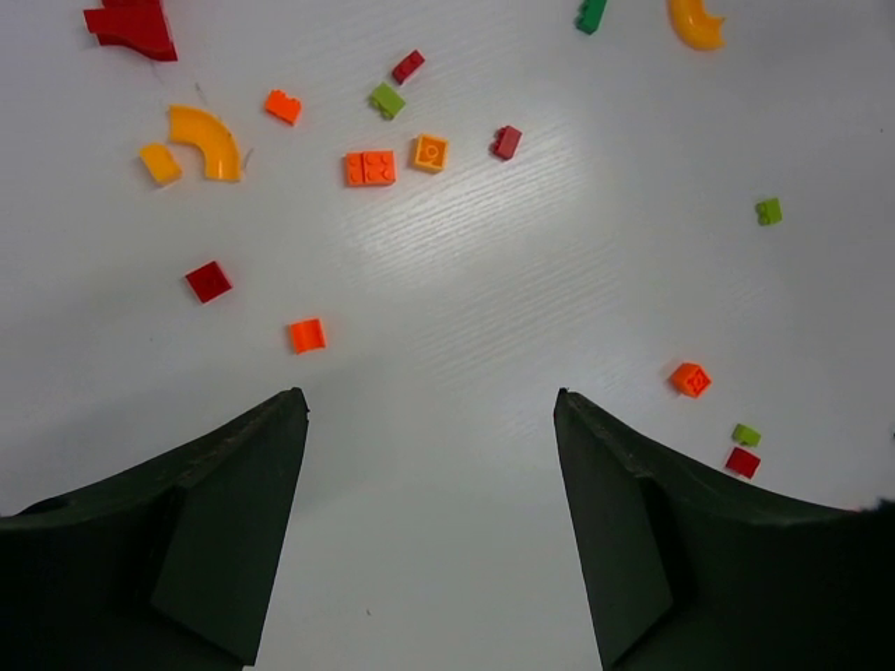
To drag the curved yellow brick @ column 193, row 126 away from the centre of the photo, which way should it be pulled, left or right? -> Left.
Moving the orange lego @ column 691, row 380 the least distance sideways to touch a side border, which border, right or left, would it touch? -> Right.
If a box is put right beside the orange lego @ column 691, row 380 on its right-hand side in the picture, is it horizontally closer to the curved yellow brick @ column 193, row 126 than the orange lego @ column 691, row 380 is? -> No.
